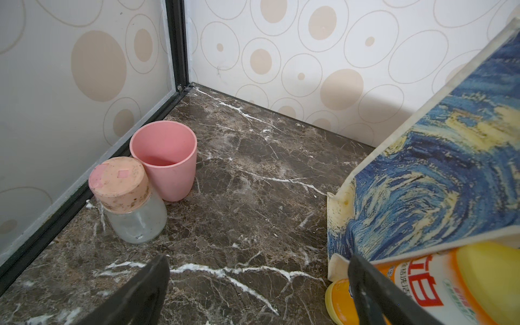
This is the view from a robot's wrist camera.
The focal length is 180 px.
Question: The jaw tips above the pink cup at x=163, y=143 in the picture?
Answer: no

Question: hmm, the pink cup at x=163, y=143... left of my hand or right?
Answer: left

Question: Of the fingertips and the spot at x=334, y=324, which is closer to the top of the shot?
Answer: the fingertips

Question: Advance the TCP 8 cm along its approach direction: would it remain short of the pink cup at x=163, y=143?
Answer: yes

